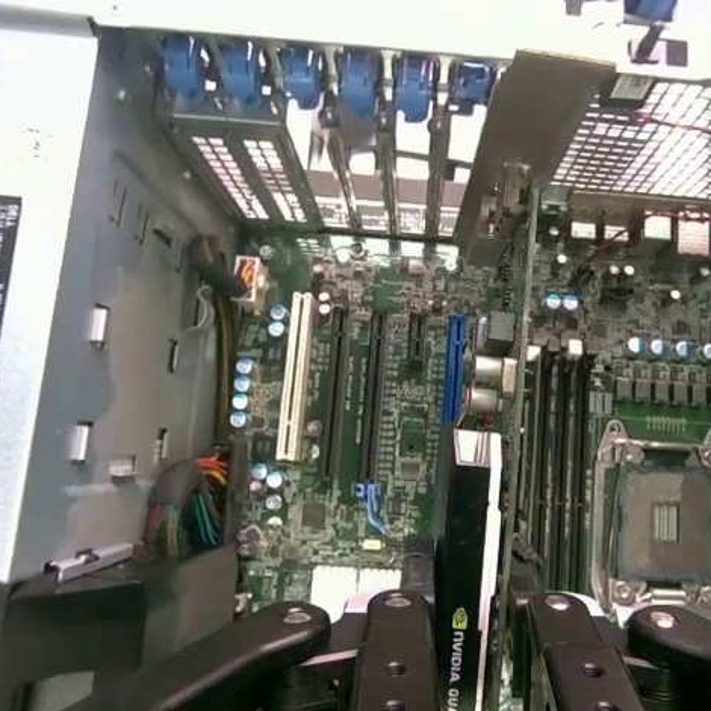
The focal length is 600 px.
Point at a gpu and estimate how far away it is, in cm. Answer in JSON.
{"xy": [466, 598], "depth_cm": 12.5}
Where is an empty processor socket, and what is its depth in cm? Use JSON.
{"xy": [666, 524], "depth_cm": 31.0}
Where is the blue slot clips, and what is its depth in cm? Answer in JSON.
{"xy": [359, 85], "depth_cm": 20.8}
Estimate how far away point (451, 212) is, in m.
0.29
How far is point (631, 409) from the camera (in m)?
0.32
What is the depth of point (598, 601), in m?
0.30
